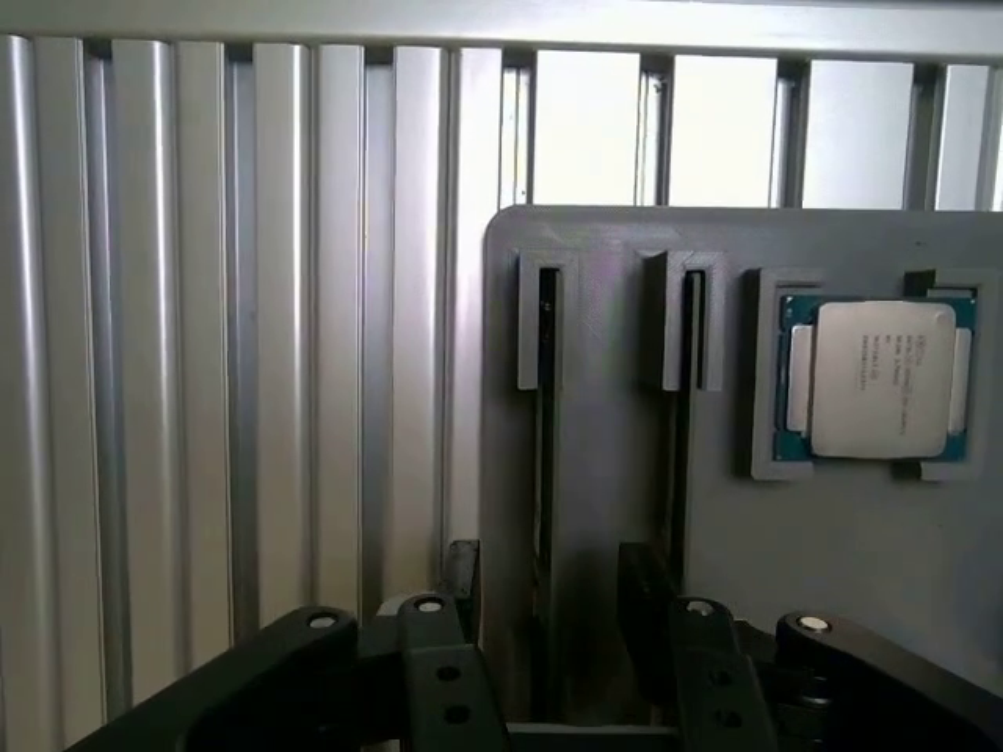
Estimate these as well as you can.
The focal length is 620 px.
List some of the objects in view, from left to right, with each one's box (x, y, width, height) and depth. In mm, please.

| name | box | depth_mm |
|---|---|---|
| gray plastic tray | [481, 207, 522, 515] | 155 |
| silver CPU processor | [787, 301, 185, 158] | 162 |

